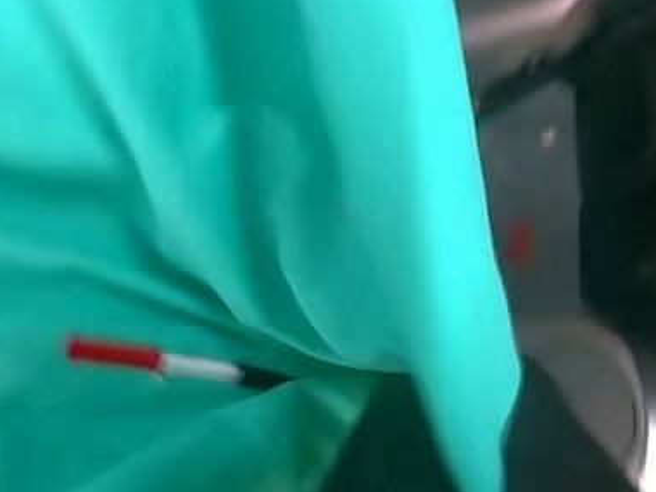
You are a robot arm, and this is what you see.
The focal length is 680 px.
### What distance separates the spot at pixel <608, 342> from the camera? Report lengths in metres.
0.270 m

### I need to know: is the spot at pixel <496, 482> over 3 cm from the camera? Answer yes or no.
yes

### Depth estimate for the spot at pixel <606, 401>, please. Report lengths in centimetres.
26.3 cm

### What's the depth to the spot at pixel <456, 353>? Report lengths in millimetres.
62 mm

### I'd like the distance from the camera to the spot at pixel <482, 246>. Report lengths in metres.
0.064 m

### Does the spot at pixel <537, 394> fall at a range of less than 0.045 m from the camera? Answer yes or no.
no

